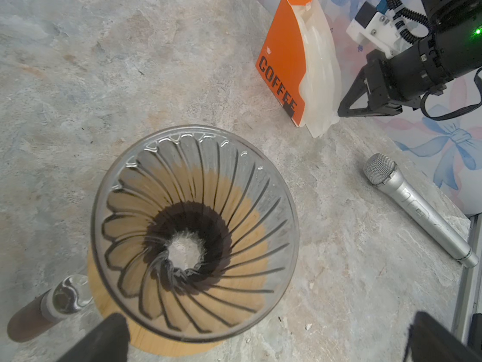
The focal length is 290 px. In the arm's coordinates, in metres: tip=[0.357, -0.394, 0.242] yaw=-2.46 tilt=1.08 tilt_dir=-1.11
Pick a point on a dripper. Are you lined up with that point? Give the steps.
Dripper: pixel (221, 183)
Spot straight below the gripper: (223, 338)
Offset right in the picture ≈ -0.001 m
Offset up in the picture ≈ 0.089 m
Picture right, in the arm's axes = (cos(yaw), sin(yaw)) = (cos(-2.46), sin(-2.46)) = (-0.777, -0.630)
Picture up, in the arm's axes = (-sin(yaw), cos(yaw)) = (0.630, -0.777)
Move = offset right * picture right + offset up * picture up = -0.001 * (-0.777, -0.630) + 0.089 * (0.630, -0.777) = (0.057, -0.069) m
Target = tip + move = (0.357, -0.394) + (0.057, -0.069) = (0.414, -0.463) m
Length of the move = sqrt(0.057^2 + (-0.069)^2) = 0.089 m
Lined up (within 0.02 m)? 0.089 >= 0.02, so no
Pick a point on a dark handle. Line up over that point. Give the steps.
Dark handle: pixel (37, 317)
Spot straight below the gripper: (223, 338)
Offset right in the picture ≈ -0.096 m
Offset up in the picture ≈ 0.015 m
Picture right, in the arm's axes = (cos(yaw), sin(yaw)) = (cos(-2.46), sin(-2.46)) = (-0.777, -0.630)
Picture up, in the arm's axes = (-sin(yaw), cos(yaw)) = (0.630, -0.777)
Move = offset right * picture right + offset up * picture up = -0.096 * (-0.777, -0.630) + 0.015 * (0.630, -0.777) = (0.084, 0.049) m
Target = tip + move = (0.357, -0.394) + (0.084, 0.049) = (0.441, -0.345) m
Length of the move = sqrt(0.084^2 + 0.049^2) = 0.097 m
Lined up already (within 0.02 m)? 0.097 >= 0.02, so no
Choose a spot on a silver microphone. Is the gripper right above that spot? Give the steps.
Silver microphone: pixel (413, 205)
Spot straight below the gripper: (223, 338)
Offset right in the picture ≈ 0.340 m
Offset up in the picture ≈ 0.185 m
Picture right, in the arm's axes = (cos(yaw), sin(yaw)) = (cos(-2.46), sin(-2.46)) = (-0.777, -0.630)
Picture up, in the arm's axes = (-sin(yaw), cos(yaw)) = (0.630, -0.777)
Move = offset right * picture right + offset up * picture up = 0.340 * (-0.777, -0.630) + 0.185 * (0.630, -0.777) = (-0.148, -0.358) m
Target = tip + move = (0.357, -0.394) + (-0.148, -0.358) = (0.209, -0.752) m
Length of the move = sqrt((-0.148)^2 + (-0.358)^2) = 0.387 m
Lined up (within 0.02 m)? 0.387 >= 0.02, so no
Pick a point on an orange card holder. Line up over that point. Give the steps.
Orange card holder: pixel (283, 47)
Spot straight below the gripper: (223, 338)
Offset right in the picture ≈ 0.087 m
Offset up in the picture ≈ 0.349 m
Picture right, in the arm's axes = (cos(yaw), sin(yaw)) = (cos(-2.46), sin(-2.46)) = (-0.777, -0.630)
Picture up, in the arm's axes = (-sin(yaw), cos(yaw)) = (0.630, -0.777)
Move = offset right * picture right + offset up * picture up = 0.087 * (-0.777, -0.630) + 0.349 * (0.630, -0.777) = (0.152, -0.326) m
Target = tip + move = (0.357, -0.394) + (0.152, -0.326) = (0.509, -0.720) m
Length of the move = sqrt(0.152^2 + (-0.326)^2) = 0.360 m
Lined up already (within 0.02 m)? 0.360 >= 0.02, so no
